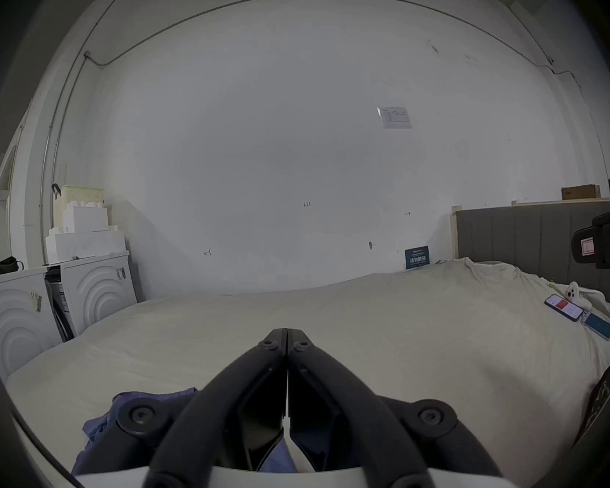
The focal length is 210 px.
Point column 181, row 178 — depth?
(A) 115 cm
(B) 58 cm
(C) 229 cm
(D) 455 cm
A
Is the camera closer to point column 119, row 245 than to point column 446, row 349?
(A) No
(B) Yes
A
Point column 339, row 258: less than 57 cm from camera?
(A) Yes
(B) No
B
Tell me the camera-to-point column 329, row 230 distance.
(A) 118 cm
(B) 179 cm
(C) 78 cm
A
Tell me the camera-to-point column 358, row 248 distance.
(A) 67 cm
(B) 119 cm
B
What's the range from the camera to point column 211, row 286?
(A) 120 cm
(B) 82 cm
A
